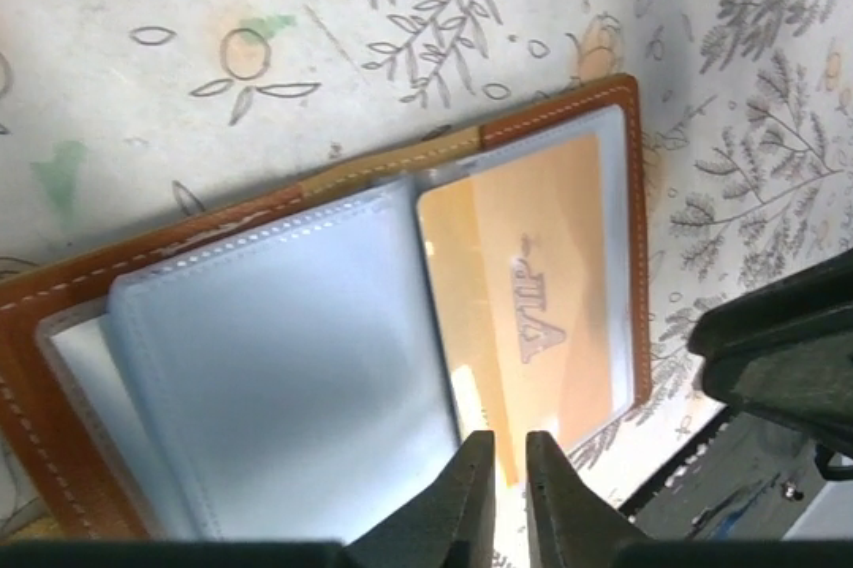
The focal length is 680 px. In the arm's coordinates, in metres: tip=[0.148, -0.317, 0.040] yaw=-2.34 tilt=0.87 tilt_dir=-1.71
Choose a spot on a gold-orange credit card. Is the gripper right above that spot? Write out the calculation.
Gold-orange credit card: pixel (511, 220)
Where the gripper would land: (458, 406)
Error right in the picture ~ 0.017 m
Error up in the picture ~ 0.043 m
Picture right, in the arm's axes = (cos(yaw), sin(yaw)) = (cos(-2.34), sin(-2.34)) = (-0.696, -0.718)
Picture up, in the arm's axes = (-sin(yaw), cos(yaw)) = (0.718, -0.696)
Move = error right * picture right + error up * picture up = 0.017 * (-0.696, -0.718) + 0.043 * (0.718, -0.696) = (0.019, -0.042) m
New position = tip + move = (0.148, -0.317) + (0.019, -0.042) = (0.167, -0.359) m
Distance to move = sqrt(0.019**2 + (-0.042)**2) = 0.046 m
Lined up (within 0.02 m)? 0.046 >= 0.02, so no
